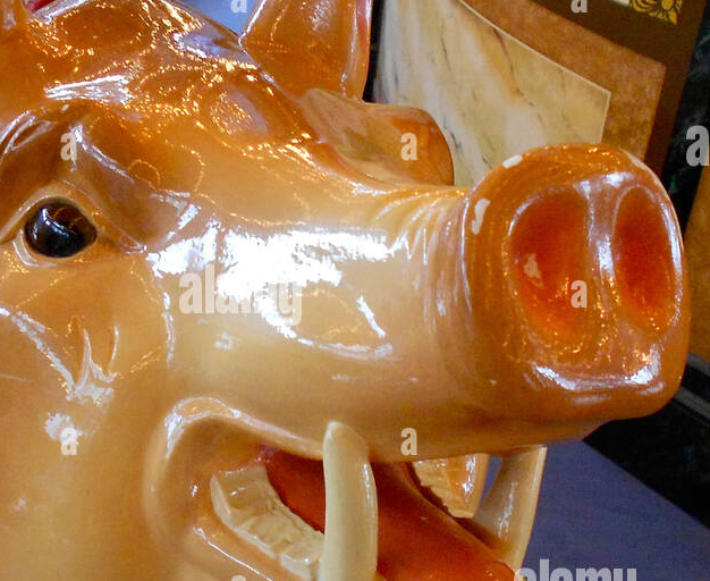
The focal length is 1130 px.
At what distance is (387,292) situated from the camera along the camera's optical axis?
0.47 m

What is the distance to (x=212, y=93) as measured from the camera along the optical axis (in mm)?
580

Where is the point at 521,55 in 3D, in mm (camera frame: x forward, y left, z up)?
(2697, -378, 540)

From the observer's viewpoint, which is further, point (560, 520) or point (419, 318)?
point (560, 520)

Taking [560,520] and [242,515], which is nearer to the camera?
[242,515]

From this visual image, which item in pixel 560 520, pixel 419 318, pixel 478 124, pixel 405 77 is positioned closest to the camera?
pixel 419 318

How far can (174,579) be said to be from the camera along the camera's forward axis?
1.76ft

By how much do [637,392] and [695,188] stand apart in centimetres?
200

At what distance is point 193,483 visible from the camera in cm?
52

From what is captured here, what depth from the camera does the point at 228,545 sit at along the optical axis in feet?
1.69

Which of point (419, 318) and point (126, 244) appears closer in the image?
point (419, 318)

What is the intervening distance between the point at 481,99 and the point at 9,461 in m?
2.47

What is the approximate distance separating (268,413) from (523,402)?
12cm

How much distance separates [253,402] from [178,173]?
0.12 meters

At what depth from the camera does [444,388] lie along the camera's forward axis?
0.45 metres

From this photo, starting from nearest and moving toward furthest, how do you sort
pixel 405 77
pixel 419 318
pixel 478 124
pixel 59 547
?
pixel 419 318 < pixel 59 547 < pixel 478 124 < pixel 405 77

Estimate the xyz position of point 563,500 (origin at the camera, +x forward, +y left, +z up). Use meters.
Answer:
(2.39, -0.43, -0.44)

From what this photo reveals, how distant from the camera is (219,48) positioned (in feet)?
2.04

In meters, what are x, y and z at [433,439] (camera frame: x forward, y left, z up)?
(0.47, -0.03, -0.06)

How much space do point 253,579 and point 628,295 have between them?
207 mm

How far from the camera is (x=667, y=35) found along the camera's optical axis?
2.31 meters

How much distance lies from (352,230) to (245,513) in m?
0.14

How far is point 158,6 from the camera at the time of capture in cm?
65
